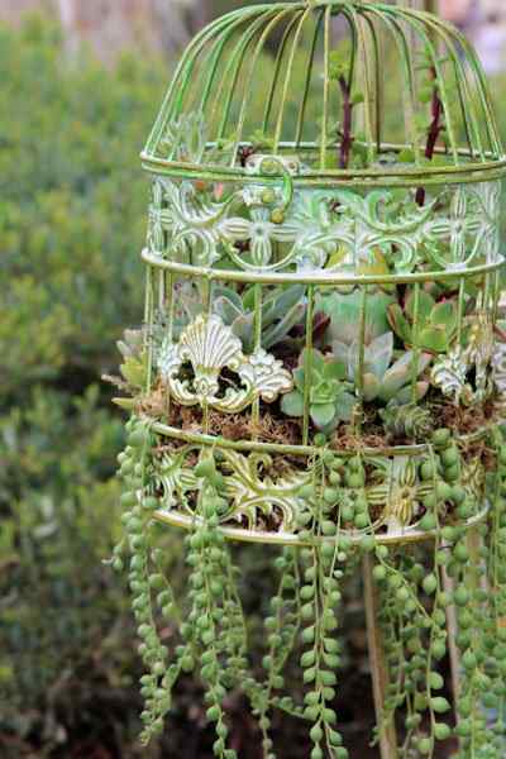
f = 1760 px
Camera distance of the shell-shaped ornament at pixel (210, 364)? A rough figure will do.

Roughly 1.2 meters.

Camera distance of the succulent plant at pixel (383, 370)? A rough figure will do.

Approximately 1.2 meters.

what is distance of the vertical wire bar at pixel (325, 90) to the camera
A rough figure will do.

Close to 1.2 meters.

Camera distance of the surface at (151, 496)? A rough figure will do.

Close to 1.3 meters.

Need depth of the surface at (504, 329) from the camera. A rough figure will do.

Roughly 1.3 meters.

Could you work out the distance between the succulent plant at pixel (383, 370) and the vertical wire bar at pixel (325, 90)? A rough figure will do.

My estimate is 0.2 meters.

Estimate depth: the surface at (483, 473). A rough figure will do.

The depth is 1.3 meters.

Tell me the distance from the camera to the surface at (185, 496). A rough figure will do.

Looks like 1.2 meters.

